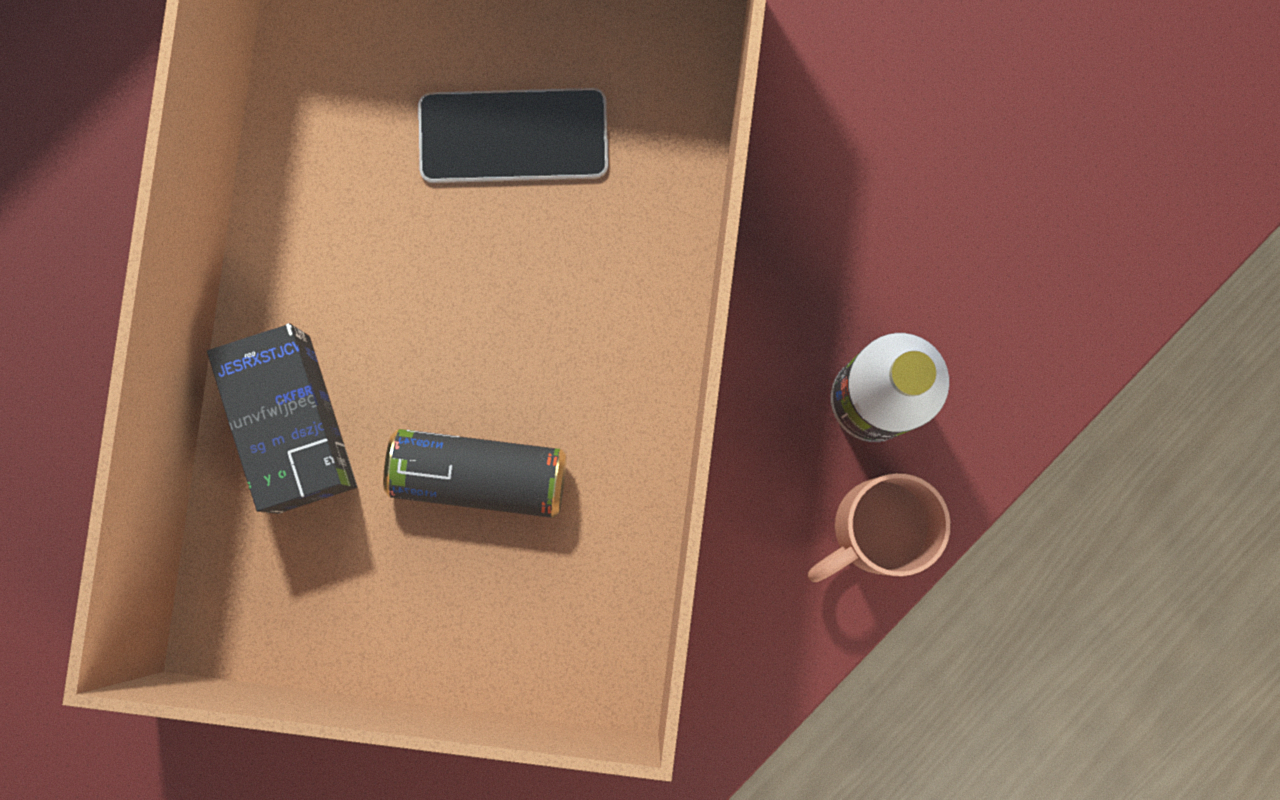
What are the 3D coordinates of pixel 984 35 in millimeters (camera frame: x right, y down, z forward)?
(274, -290, 1441)

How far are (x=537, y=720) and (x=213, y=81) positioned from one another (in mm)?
536

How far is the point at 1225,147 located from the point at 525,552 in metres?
0.638

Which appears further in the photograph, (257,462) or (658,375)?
(658,375)

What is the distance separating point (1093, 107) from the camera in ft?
4.713

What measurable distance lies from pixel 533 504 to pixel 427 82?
35.0 cm

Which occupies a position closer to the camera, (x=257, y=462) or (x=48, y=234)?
(x=257, y=462)

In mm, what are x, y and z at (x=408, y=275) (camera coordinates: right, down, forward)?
(-182, -98, 1424)

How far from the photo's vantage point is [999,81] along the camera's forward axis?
1.438 m

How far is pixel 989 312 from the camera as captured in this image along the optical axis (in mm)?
1423

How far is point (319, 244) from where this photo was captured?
1.426 metres

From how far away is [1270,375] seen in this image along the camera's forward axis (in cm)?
224.6

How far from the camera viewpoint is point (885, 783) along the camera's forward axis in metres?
2.206

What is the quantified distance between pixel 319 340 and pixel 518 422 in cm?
16.9

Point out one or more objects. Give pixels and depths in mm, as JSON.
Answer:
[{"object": "phone", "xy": [513, 135], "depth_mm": 1424}, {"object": "box", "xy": [282, 419], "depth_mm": 1333}]

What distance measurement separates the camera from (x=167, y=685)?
4.279 ft

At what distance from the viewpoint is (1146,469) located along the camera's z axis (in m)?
2.237
